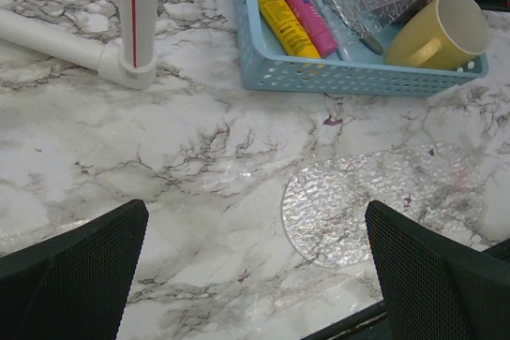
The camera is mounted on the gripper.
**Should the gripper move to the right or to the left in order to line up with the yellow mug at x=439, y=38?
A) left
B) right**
B)

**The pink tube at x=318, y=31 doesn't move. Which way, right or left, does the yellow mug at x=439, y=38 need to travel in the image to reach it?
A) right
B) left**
B)

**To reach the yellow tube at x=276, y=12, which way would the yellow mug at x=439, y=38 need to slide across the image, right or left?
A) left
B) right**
A)

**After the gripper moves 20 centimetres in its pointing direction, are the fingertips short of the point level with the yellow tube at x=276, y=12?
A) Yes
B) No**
A)

